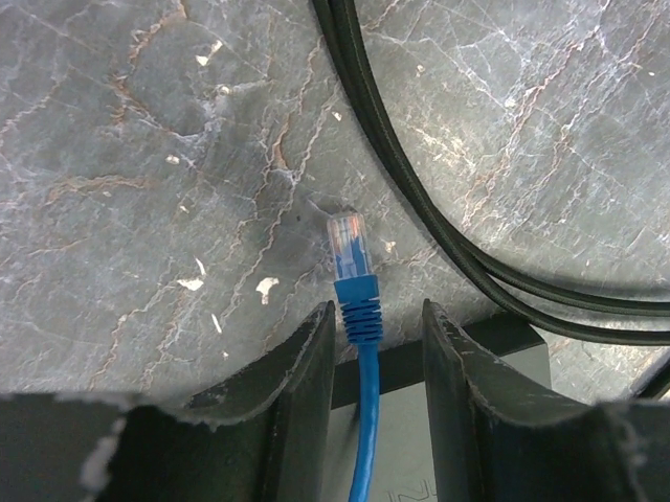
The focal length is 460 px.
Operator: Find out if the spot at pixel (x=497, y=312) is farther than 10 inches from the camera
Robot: No.
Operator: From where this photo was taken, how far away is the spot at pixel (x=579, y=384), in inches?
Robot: Approximately 7.6 inches.
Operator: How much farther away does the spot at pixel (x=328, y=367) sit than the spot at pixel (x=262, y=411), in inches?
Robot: Approximately 2.0 inches.
